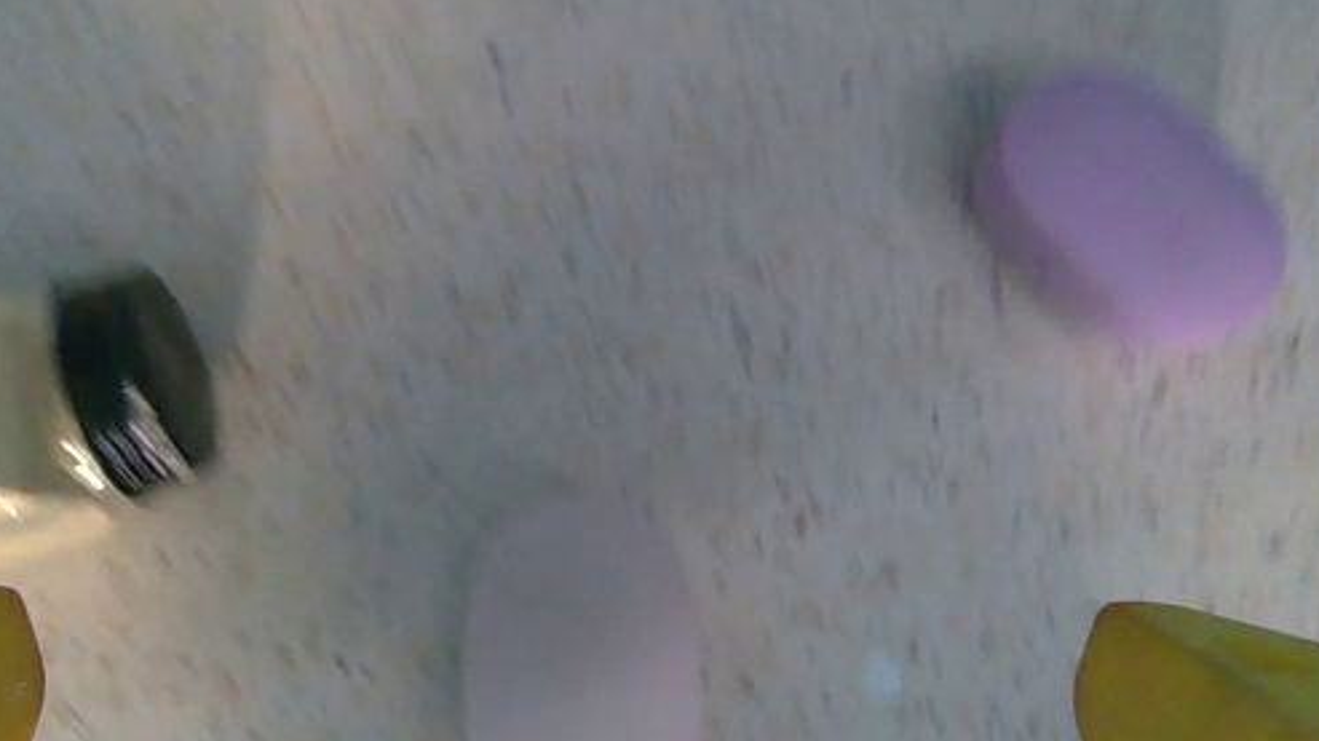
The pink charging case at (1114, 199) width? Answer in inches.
2.3 inches
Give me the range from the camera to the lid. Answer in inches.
7.1 inches
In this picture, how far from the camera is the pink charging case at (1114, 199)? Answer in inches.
7.8 inches
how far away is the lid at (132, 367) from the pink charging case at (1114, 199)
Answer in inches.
7.2 inches
